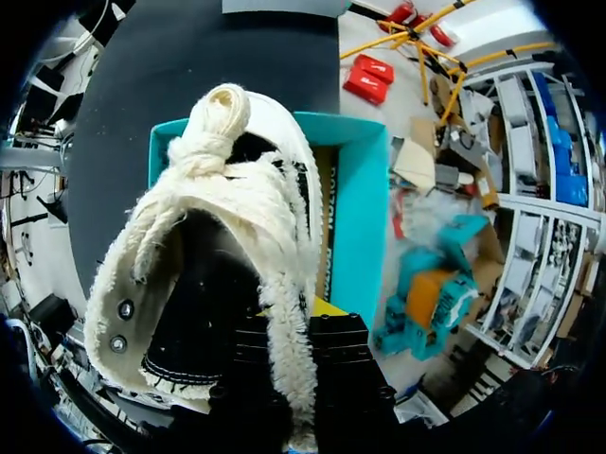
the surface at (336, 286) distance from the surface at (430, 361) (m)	2.6
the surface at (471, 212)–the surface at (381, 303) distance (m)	1.1
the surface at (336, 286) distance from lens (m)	0.4
